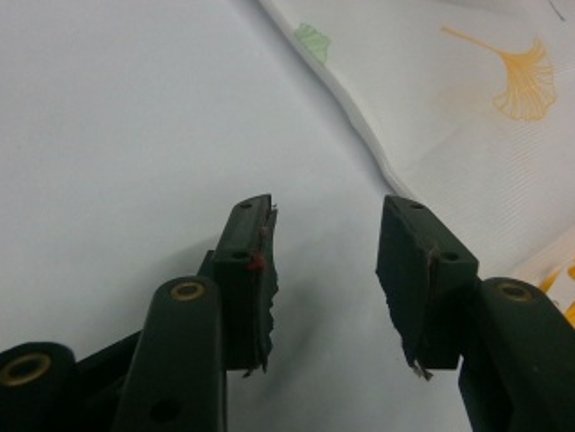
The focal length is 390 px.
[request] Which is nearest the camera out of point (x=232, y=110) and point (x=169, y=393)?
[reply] point (x=169, y=393)
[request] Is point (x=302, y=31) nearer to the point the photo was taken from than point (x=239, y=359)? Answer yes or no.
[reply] no
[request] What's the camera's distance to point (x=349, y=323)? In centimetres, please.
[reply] 12.5 cm
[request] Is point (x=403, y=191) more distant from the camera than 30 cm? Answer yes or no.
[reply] no
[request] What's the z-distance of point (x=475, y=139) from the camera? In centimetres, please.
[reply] 17.0 cm
